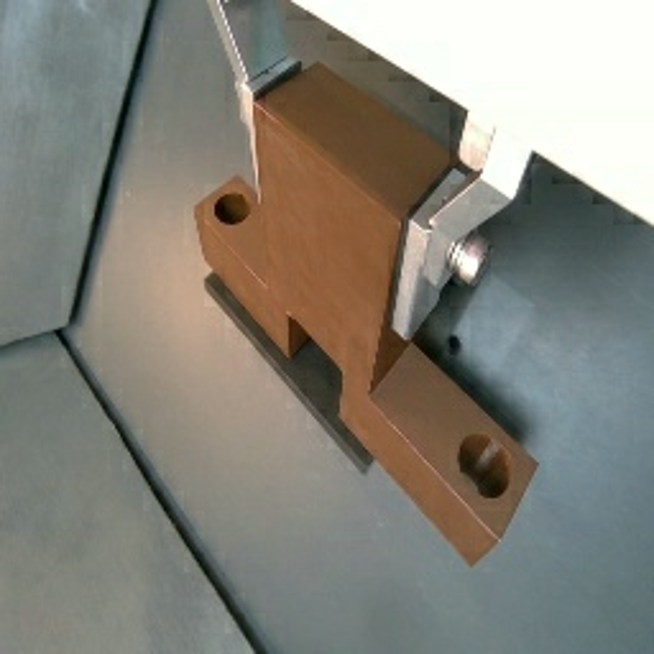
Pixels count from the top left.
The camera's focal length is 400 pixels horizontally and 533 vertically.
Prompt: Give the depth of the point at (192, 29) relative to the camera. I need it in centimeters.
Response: 26.8 cm.

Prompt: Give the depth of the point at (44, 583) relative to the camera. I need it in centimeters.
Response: 28.0 cm.

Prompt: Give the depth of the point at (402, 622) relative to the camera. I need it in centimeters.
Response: 22.1 cm.

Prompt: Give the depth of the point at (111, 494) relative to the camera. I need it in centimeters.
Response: 30.6 cm.

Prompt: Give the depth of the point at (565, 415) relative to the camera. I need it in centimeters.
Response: 17.7 cm.

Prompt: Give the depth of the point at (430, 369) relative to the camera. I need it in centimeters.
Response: 17.0 cm.

